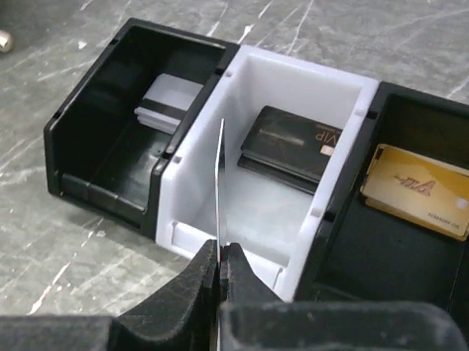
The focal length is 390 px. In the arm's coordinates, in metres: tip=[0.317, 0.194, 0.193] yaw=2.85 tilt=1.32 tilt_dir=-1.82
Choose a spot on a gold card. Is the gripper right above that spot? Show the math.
Gold card: at (432, 193)
Spot straight below the gripper: (269, 318)
Error right in the image ≈ 0.141 m
Error up in the image ≈ 0.097 m
Image right, in the arm's axes = (cos(yaw), sin(yaw)) = (cos(2.85), sin(2.85)) = (-0.958, 0.287)
Image up, in the arm's axes = (-sin(yaw), cos(yaw)) = (-0.287, -0.958)
Move = error right × image right + error up × image up = 0.141 × (-0.958, 0.287) + 0.097 × (-0.287, -0.958) = (-0.163, -0.052) m
Goal = tip + move = (0.317, 0.194) + (-0.163, -0.052) = (0.154, 0.142) m
Distance to move = √((-0.163)² + (-0.052)²) = 0.171 m
Lined up (within 0.02 m)? 0.171 ≥ 0.02, so no
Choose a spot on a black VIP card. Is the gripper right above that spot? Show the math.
Black VIP card: at (289, 147)
Spot straight below the gripper: (269, 318)
Error right in the image ≈ 0.024 m
Error up in the image ≈ 0.151 m
Image right, in the arm's axes = (cos(yaw), sin(yaw)) = (cos(2.85), sin(2.85)) = (-0.958, 0.287)
Image up, in the arm's axes = (-sin(yaw), cos(yaw)) = (-0.287, -0.958)
Move = error right × image right + error up × image up = 0.024 × (-0.958, 0.287) + 0.151 × (-0.287, -0.958) = (-0.066, -0.138) m
Goal = tip + move = (0.317, 0.194) + (-0.066, -0.138) = (0.251, 0.056) m
Distance to move = √((-0.066)² + (-0.138)²) = 0.153 m
Lined up (within 0.02 m)? 0.153 ≥ 0.02, so no
